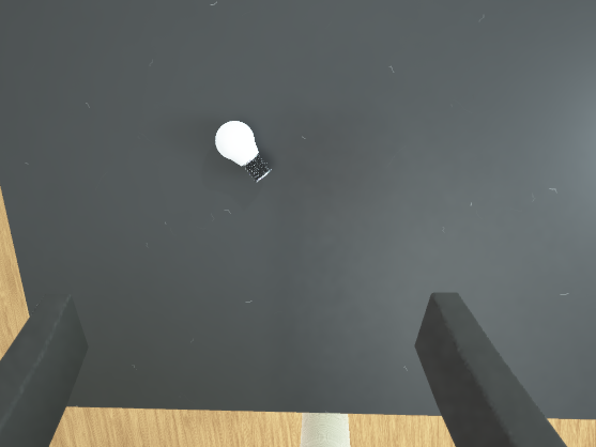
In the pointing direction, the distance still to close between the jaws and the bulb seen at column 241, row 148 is 201 mm.
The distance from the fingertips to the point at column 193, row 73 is 258 mm.
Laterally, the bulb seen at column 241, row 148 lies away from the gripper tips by 7 mm left.
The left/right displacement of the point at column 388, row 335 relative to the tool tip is 116 mm right.
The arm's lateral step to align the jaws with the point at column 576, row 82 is 227 mm right.
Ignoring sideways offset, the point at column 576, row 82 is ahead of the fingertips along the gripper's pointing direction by 207 mm.
